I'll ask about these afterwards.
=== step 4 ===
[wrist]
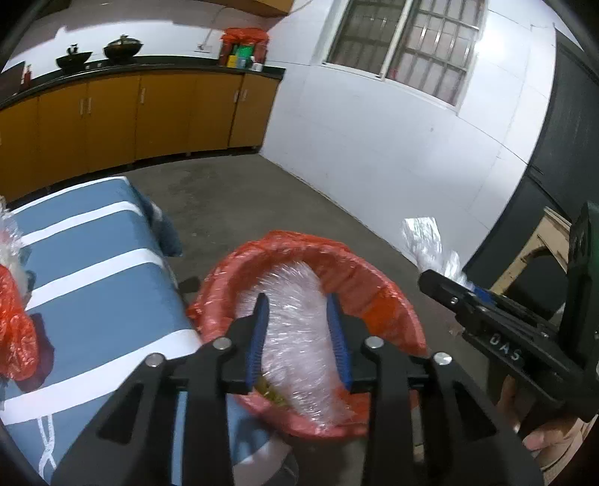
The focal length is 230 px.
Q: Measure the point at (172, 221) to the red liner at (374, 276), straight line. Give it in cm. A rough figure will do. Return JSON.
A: {"answer_cm": 104}
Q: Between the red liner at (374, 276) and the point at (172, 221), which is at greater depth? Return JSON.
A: {"answer": "point at (172, 221)"}
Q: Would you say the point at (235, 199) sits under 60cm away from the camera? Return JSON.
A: {"answer": false}
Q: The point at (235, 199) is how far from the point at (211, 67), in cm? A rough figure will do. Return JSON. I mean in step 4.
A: {"answer_cm": 102}
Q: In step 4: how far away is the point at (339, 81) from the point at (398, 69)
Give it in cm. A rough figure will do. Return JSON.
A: {"answer_cm": 45}
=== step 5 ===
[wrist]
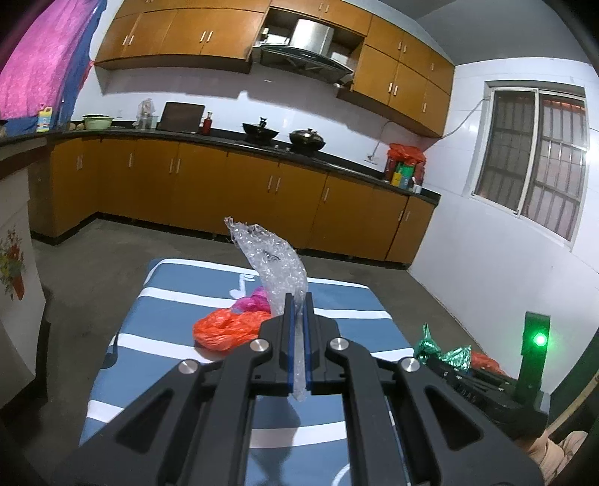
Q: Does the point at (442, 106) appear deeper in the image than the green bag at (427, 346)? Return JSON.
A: {"answer": true}
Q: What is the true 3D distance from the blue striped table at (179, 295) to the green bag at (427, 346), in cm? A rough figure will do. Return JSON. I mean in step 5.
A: {"answer_cm": 42}
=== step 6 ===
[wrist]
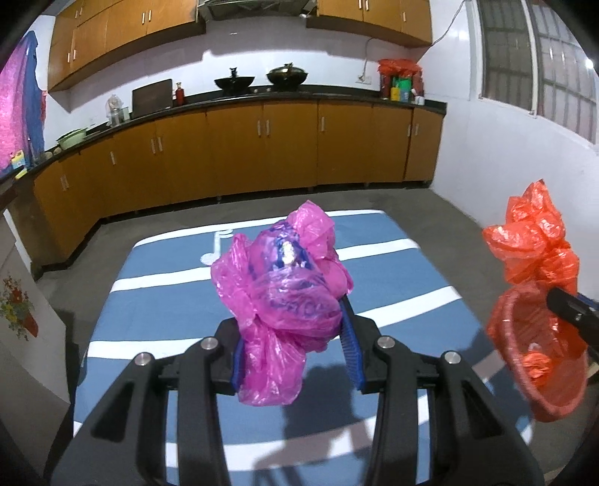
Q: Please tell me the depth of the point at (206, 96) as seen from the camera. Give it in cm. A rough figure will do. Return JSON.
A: {"answer_cm": 155}
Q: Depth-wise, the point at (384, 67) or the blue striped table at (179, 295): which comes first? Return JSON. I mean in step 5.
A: {"answer": "blue striped table at (179, 295)"}
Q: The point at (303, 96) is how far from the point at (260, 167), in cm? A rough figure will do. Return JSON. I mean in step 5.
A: {"answer_cm": 95}
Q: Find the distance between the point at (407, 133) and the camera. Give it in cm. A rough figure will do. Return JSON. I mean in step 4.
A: {"answer_cm": 113}
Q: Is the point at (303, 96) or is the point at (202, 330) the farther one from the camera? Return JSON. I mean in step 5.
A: {"answer": "point at (303, 96)"}
